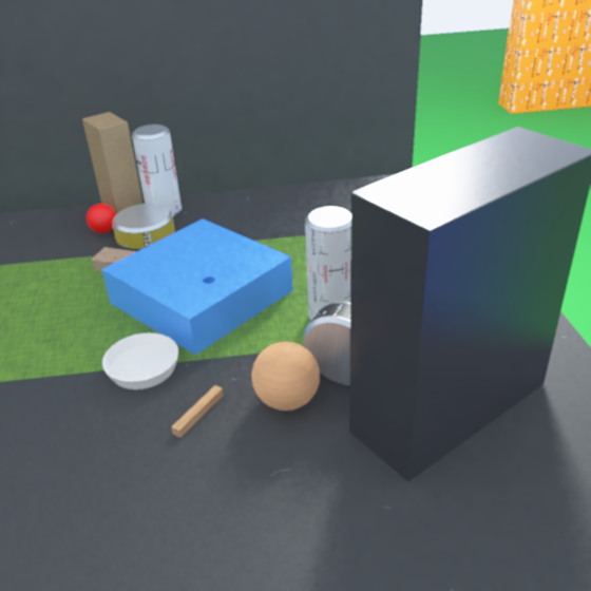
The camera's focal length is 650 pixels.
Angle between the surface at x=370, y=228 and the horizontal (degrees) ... 90
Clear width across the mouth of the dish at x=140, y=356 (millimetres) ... 77
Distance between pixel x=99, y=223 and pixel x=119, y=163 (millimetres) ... 92
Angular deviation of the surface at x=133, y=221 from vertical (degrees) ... 90
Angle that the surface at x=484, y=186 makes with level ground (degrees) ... 0
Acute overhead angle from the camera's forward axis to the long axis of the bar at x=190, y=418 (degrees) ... 34
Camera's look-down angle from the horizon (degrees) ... 35
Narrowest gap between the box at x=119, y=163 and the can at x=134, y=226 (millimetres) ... 20
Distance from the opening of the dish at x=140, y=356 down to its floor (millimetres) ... 12
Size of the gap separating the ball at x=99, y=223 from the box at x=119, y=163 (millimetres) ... 6
